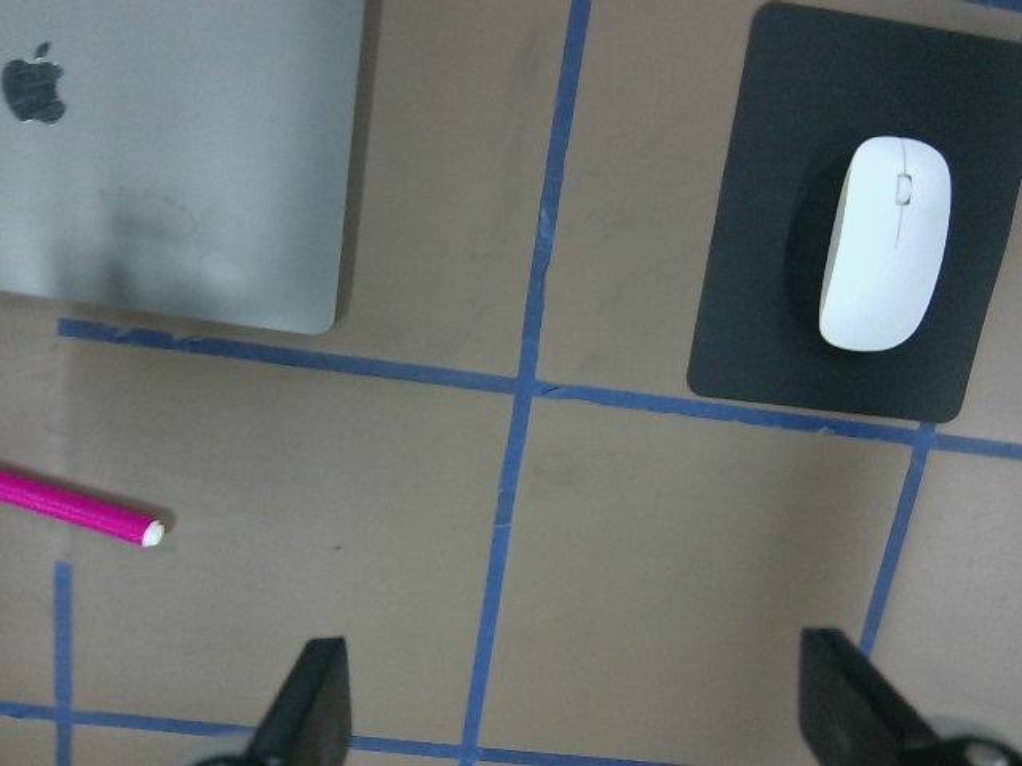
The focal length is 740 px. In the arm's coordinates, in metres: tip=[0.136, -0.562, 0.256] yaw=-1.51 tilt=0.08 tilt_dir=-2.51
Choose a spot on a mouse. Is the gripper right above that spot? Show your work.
Mouse: at (888, 235)
Where the gripper would land: (516, 411)
Error right in the image: about 0.193 m
Error up in the image: about 0.094 m
Image right, in the arm's axes = (cos(yaw), sin(yaw)) = (cos(-1.51), sin(-1.51)) = (0.061, -0.998)
Image up, in the arm's axes = (-sin(yaw), cos(yaw)) = (0.998, 0.061)
Move = error right * image right + error up * image up = 0.193 * (0.061, -0.998) + 0.094 * (0.998, 0.061) = (0.106, -0.187) m
Target = tip + move = (0.136, -0.562) + (0.106, -0.187) = (0.242, -0.749) m
Length of the move = sqrt(0.106^2 + (-0.187)^2) = 0.215 m
Lined up (within 0.02 m)? 0.215 >= 0.02, so no
